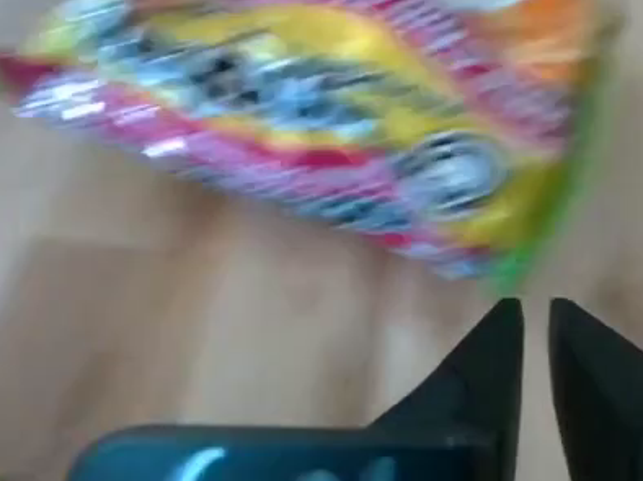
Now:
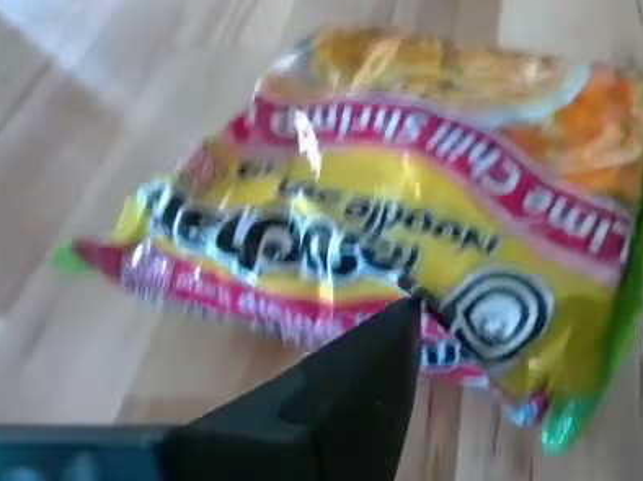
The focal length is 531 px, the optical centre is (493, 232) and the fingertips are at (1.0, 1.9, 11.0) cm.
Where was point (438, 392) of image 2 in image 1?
[368, 258]
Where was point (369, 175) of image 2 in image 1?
[328, 32]
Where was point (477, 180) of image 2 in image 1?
[437, 53]
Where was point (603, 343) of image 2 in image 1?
[542, 212]
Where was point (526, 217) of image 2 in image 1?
[484, 93]
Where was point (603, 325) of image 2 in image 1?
[545, 197]
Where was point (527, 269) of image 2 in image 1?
[483, 139]
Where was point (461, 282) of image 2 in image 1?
[416, 143]
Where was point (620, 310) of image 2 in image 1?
[562, 188]
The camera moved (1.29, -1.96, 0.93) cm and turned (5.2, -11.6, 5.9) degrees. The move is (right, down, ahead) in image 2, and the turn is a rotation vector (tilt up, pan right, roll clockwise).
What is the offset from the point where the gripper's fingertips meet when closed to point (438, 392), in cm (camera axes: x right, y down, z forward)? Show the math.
In image 1: (368, 258)
Lens distortion: small
Corrected for the turn = (368, 258) rotated by (-5.2, 11.6, -5.9) degrees = (483, 313)
Disparity in y = 313 − 392 = -79 px
Pixels from centre = 313 − 232 = 81 px
Depth = (focal length × move down − pixels from centre × move ahead) / disparity = (531 × (-1.96) − 81 × 0.93) / (-79) = (-1040.76 − 75.33) / (-79) = -1116.09 / (-79) = 14.1 cm
Right of the camera = (x − centre x) × depth / focal length = (438 − 493) × 14.1 / 531 = -1.5 cm
Down from the camera = (y − centre y) × depth / focal length = (392 − 232) × 14.1 / 531 = 4.2 cm
Offset = (right, down, depth) − fingertips = (-1.5, 4.2, 14.1) − (1.0, 1.9, 11.0) = (-2.5, 2.3, 3.1) cm
Between the fingers? no
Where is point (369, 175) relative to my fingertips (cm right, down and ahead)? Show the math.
In image 1: (328, 32)
Lens distortion: small
Corrected for the turn = (328, 32) rotated by (-5.2, 11.6, -5.9) degrees = (427, 104)
Disparity in y = 104 − 175 = -71 px
Pixels from centre = 104 − 232 = -128 px
Depth = (focal length × move down − pixels from centre × move ahead) / disparity = (531 × (-1.96) − (-128) × 0.93) / (-71) = (-1040.76 − (-119.04)) / (-71) = -921.72 / (-71) = 13.0 cm
Right of the camera = (x − centre x) × depth / focal length = (369 − 493) × 13.0 / 531 = -3.0 cm
Down from the camera = (y − centre y) × depth / focal length = (175 − 232) × 13.0 / 531 = -1.4 cm
Offset = (right, down, depth) − fingertips = (-3.0, -1.4, 13.0) − (1.0, 1.9, 11.0) = (-4.0, -3.3, 2.0) cm
Between the fingers? no
